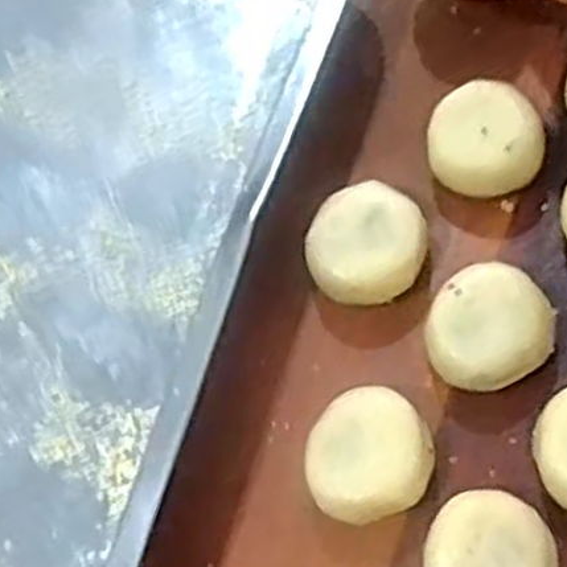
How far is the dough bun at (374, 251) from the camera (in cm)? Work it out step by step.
Edges: (368, 180), (368, 308)
Real size ≈ 5.8 cm
Size in pixels = 308 - 180 = 128 px
Focal length ≈ 1020 px
Depth = focal length × real size / size in pixels = 1020 × 5.8 / 128 = 46.2 cm
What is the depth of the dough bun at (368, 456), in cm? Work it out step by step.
Edges: (367, 386), (367, 525)
Real size ≈ 6.0 cm
Size in pixels = 525 - 386 = 139 px
Depth = focal length × real size / size in pixels = 1020 × 6.0 / 139 = 44.0 cm
